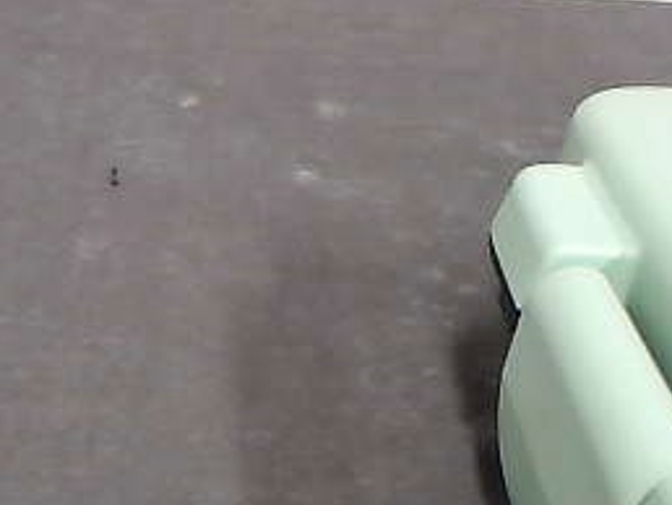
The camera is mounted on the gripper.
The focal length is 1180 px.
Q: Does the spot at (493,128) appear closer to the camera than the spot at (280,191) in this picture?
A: No.
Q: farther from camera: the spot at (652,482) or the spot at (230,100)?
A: spot at (230,100)
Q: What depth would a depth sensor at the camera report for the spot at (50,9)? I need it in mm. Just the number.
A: 605
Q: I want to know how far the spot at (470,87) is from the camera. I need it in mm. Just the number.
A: 578
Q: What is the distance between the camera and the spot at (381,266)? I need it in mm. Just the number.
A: 416
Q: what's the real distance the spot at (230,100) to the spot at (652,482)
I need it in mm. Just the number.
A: 349
